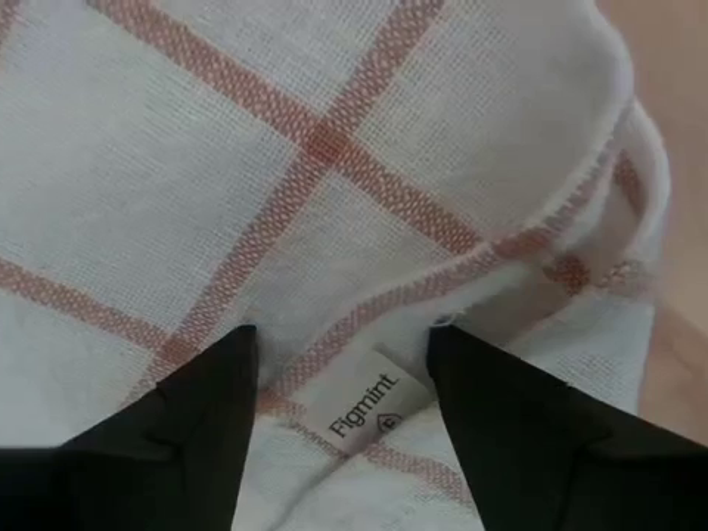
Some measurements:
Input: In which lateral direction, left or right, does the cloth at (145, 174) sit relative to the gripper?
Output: left
